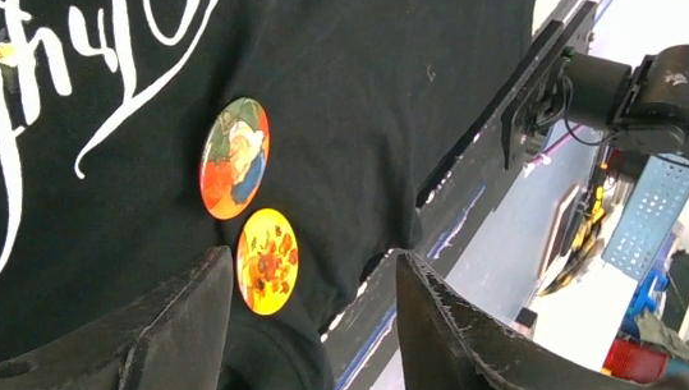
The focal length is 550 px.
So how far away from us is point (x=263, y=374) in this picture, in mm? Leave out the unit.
262
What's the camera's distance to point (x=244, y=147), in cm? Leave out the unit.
19.6
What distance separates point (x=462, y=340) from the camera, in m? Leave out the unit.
0.086
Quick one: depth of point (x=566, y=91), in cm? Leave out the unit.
49.0
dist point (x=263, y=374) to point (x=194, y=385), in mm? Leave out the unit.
161
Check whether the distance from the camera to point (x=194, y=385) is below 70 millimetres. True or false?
false
